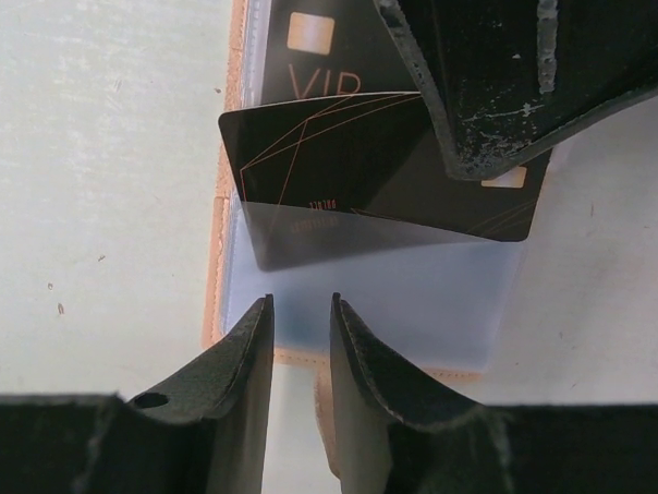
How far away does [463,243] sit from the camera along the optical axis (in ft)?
0.492

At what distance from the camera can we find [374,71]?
12.0 cm

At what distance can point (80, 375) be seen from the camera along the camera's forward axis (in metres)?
0.166

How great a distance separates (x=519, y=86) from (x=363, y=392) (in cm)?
6.6

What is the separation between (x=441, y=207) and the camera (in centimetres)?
14.1

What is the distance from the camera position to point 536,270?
0.169m

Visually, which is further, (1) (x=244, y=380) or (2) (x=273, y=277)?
(2) (x=273, y=277)

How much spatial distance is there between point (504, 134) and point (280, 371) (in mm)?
113

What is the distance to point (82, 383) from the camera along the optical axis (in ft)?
0.549

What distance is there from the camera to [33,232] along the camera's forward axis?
0.145m

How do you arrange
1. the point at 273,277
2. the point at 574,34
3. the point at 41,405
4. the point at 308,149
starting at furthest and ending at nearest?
the point at 273,277 → the point at 308,149 → the point at 574,34 → the point at 41,405

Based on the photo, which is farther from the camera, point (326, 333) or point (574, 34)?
point (326, 333)

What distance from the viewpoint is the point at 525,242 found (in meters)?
0.164

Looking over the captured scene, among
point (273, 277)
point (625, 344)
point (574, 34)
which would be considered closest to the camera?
point (574, 34)

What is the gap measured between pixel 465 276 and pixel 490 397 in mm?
63

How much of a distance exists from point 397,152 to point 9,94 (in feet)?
0.368

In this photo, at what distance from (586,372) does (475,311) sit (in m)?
0.064

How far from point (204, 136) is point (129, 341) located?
7.8 centimetres

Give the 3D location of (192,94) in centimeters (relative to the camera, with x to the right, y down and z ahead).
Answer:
(-4.0, -4.5, 13.6)

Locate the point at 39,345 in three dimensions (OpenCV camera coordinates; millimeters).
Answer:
(-102, 35, 160)

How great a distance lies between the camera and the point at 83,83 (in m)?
0.131

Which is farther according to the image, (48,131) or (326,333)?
(326,333)

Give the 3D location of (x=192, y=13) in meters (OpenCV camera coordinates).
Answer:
(-0.038, -0.064, 0.128)
